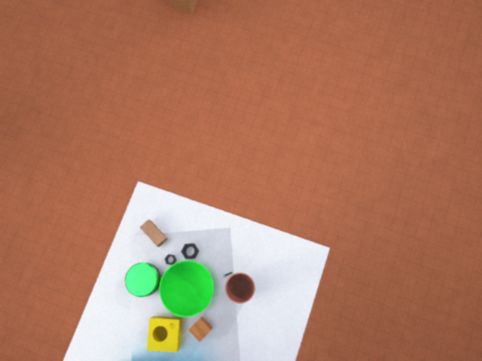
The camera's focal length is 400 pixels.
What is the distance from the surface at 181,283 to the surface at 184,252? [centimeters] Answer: Approximately 8 centimetres
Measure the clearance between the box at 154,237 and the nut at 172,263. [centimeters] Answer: Approximately 3 centimetres
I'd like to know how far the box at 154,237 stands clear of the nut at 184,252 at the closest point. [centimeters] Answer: Approximately 5 centimetres
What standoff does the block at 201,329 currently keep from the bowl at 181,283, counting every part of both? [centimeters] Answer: Approximately 1 centimetre
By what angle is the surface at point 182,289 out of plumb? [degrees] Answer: Approximately 89°
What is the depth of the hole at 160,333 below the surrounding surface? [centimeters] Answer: Approximately 4 centimetres
